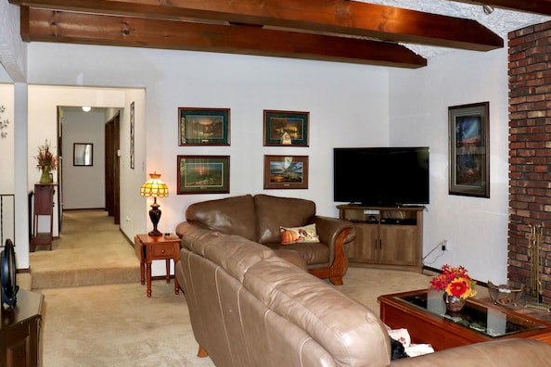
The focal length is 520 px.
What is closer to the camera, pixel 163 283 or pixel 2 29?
pixel 2 29

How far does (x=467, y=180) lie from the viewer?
6.03m

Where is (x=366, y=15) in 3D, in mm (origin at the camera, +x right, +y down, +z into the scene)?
(850, -1567, 4872)

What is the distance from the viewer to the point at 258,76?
6593 mm

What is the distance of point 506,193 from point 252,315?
422 centimetres

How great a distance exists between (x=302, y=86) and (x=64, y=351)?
14.3ft

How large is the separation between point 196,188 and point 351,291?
220 cm

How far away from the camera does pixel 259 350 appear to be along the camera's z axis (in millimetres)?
2227

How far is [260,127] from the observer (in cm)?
662

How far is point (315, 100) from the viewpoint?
22.7 ft

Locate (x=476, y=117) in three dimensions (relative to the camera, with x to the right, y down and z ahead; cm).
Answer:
(227, -75, 590)

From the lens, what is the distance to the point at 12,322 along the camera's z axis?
2.29 metres

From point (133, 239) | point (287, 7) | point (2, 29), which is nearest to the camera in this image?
point (2, 29)

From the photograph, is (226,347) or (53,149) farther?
(53,149)

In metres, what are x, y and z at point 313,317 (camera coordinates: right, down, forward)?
(0.13, 0.45, 1.76)

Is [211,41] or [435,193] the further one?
[435,193]

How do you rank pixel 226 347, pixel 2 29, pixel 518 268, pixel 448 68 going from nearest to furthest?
pixel 226 347 → pixel 2 29 → pixel 518 268 → pixel 448 68

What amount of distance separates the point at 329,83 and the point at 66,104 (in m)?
4.45

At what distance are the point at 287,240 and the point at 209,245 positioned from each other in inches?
120

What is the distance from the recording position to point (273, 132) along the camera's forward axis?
668 centimetres

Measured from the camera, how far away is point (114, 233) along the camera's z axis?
895 cm

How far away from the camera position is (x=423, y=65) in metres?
6.68

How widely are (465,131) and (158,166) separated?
3.61 metres
